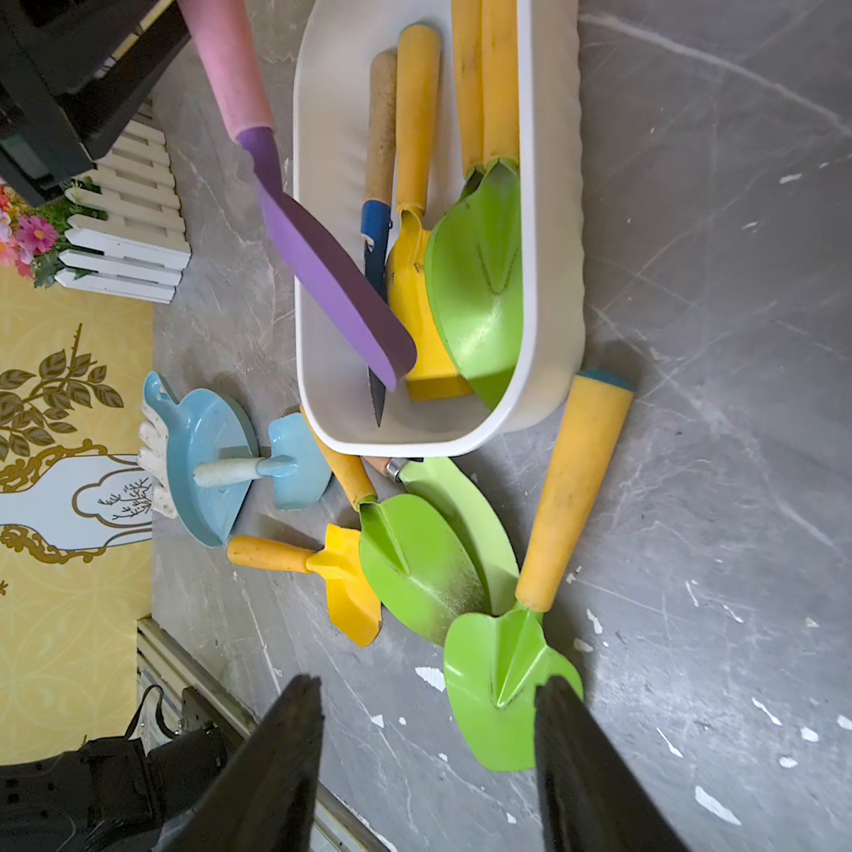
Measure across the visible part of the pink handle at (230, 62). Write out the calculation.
Actual size ≈ 1.8 cm
Edges: (206, 71), (255, 53)
Apparent size = √((255 − 206)² + (71 − 53)²) = 52 px
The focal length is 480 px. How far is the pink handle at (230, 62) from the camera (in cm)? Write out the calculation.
Depth = focal length × actual size ÷ apparent size = 480 × 1.8 ÷ 52 = 16.6 cm
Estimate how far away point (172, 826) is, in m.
0.457
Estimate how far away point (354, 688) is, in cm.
35.9
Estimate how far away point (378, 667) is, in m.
0.340
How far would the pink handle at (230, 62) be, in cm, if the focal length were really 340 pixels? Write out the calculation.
Depth = focal length × actual size ÷ apparent size = 340 × 1.8 ÷ 52 = 11.8 cm
